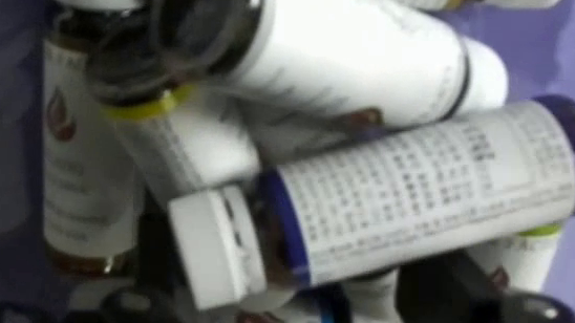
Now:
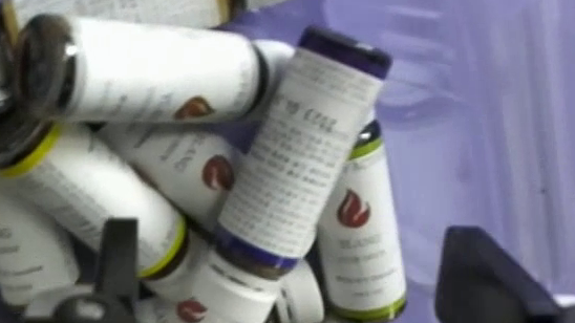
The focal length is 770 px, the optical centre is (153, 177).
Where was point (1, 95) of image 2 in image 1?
[132, 2]
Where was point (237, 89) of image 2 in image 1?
[436, 105]
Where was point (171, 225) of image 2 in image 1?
hidden
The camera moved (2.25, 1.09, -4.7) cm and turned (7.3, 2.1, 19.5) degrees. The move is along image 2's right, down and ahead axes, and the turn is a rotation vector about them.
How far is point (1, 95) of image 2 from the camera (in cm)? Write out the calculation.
Same point in image 1: (132, 2)
Lens distortion: small
Corrected for the turn = (132, 2) rotated by (-7.3, -2.1, -19.5) degrees = (65, 122)
Parallax in x = 65 − 1 = 64 px
Pixels from centre = 65 − 153 = -88 px
Depth = (focal length × move right − pixels from centre × move ahead) ÷ parallax = (770 × 2.25 − (-88) × (-4.7)) ÷ 64 = (1732.5 − 413.6) ÷ 64 = 1318.9 ÷ 64 = 20.6 cm
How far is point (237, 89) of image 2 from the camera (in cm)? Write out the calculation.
Same point in image 1: (436, 105)
Lens distortion: small
Corrected for the turn = (436, 105) rotated by (-7.3, -2.1, -19.5) degrees = (379, 118)
Parallax in x = 379 − 237 = 142 px
Pixels from centre = 379 − 153 = 226 px
Depth = (focal length × move right − pixels from centre × move ahead) ÷ parallax = (770 × 2.25 − 226 × (-4.7)) ÷ 142 = (1732.5 − (-1062.2)) ÷ 142 = 2794.7 ÷ 142 = 19.7 cm
